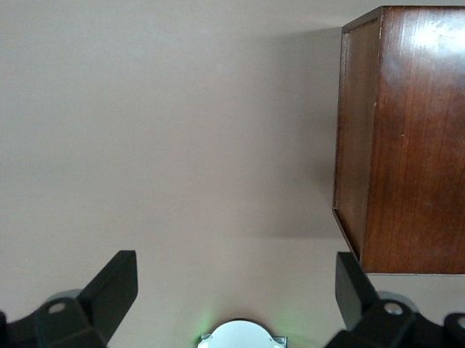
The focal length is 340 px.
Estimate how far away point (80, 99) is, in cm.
63.0
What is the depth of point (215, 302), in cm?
71.3
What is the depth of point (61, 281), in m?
0.71
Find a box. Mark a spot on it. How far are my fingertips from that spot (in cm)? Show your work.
Where the fingertips would meet: at (236, 270), depth: about 16.4 cm
Box: at (447, 139), depth: about 41.5 cm
Ahead = object depth - fingertip depth = 41.5 - 16.4 = 25.1 cm
Right of the fingertips: about 24.5 cm
Down from the fingertips: about -6.5 cm
Total distance = sqrt(ahead^2 + right^2 + down^2) = sqrt(25.1^2 + 24.5^2 + (-6.5)^2) = 35.7 cm
